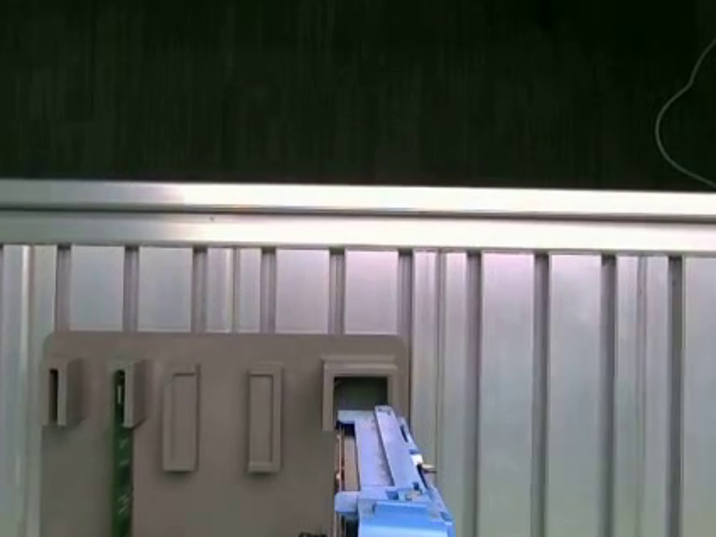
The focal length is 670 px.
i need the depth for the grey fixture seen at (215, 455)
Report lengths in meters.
Approx. 0.37 m.
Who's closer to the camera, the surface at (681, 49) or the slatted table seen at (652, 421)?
The slatted table seen at (652, 421).
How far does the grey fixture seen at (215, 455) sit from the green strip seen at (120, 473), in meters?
Approx. 0.05 m.
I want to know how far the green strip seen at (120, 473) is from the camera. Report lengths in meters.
Approx. 0.36 m.
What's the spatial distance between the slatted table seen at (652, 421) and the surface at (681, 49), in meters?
Approx. 1.06 m.
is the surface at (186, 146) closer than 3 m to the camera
Yes.
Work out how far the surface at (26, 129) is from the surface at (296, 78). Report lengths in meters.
Approx. 0.50 m.
